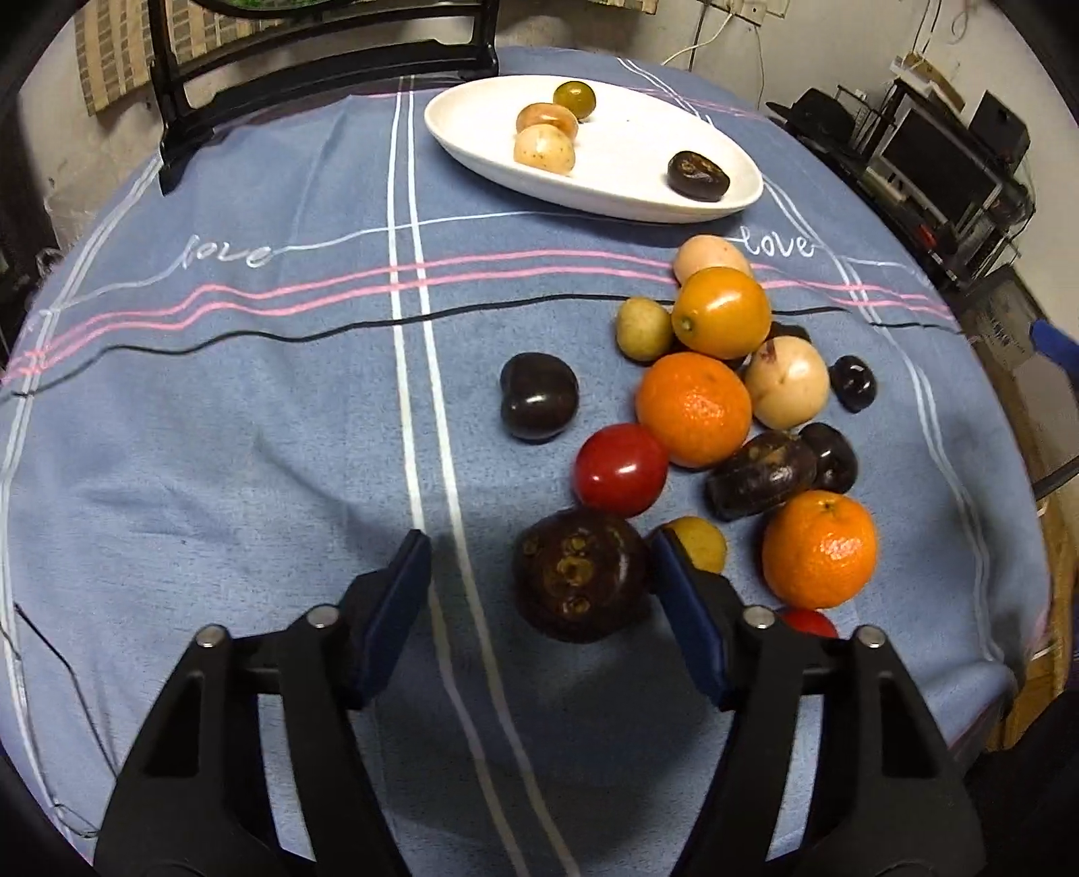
The physical width of the dark brown mottled fruit at (578, 561) comes out to 1.5 inches.
Of the white oval plate and the large orange at (721, 315), the lower depth value goes to the large orange.
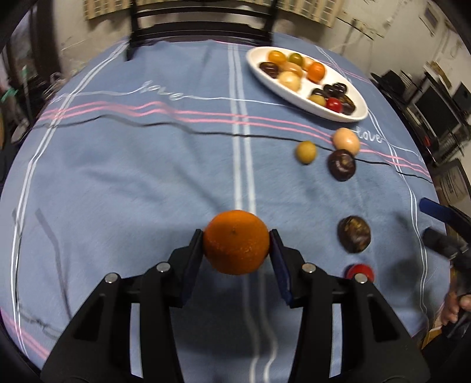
The physical width of the orange at (236, 238) comes out to 1.6 inches.
Of the orange at (236, 238) and the white oval plate, the lower depth value goes to the orange.
